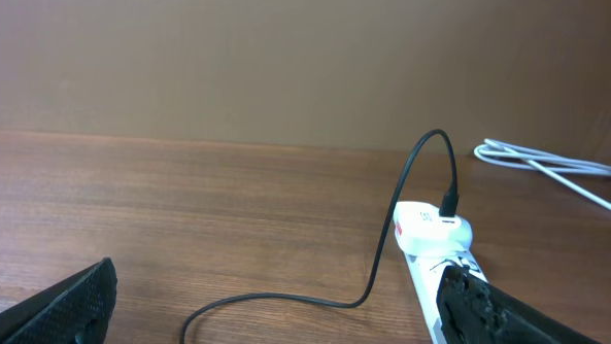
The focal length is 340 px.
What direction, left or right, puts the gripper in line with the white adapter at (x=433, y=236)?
The answer is right.
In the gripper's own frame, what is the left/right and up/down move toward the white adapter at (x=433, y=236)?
Move the gripper 0.151 m right and 0.135 m down.
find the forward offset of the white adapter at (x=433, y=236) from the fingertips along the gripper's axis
Roughly 0.195 m.
